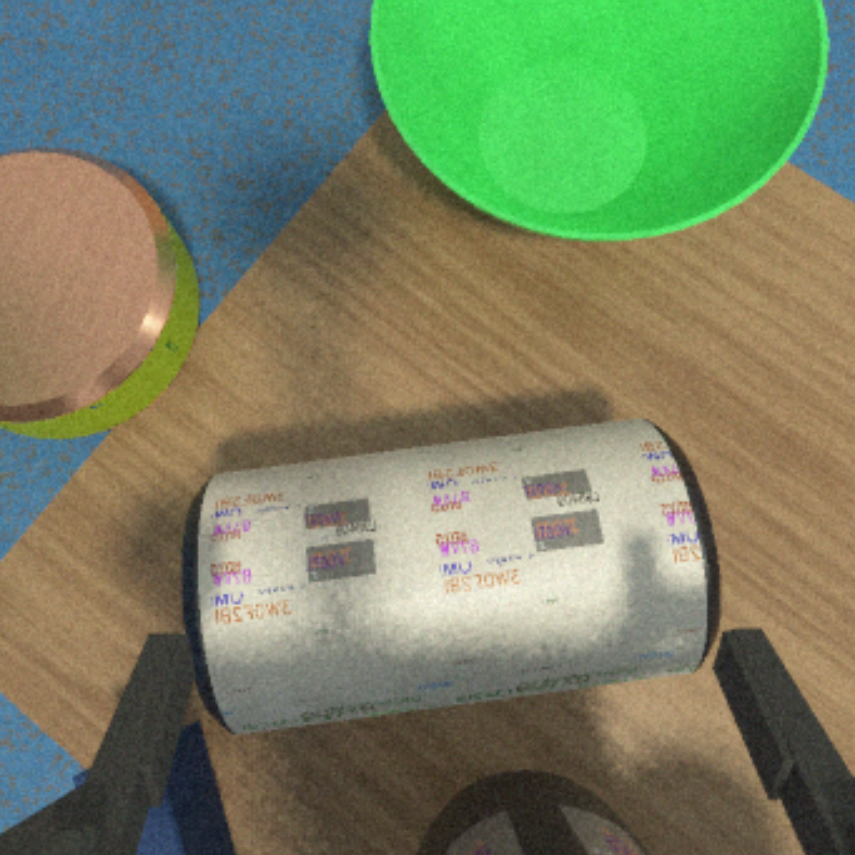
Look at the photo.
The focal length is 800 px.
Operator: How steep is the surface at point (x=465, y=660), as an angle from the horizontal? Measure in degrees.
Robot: 39 degrees.
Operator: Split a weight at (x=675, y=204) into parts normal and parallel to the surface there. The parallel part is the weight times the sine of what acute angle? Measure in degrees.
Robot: 60 degrees.
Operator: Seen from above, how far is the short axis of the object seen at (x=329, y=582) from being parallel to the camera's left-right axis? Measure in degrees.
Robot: 79 degrees.
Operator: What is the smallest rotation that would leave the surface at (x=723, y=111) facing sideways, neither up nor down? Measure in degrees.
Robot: 32 degrees.
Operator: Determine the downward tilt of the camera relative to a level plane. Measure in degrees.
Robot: 79 degrees.
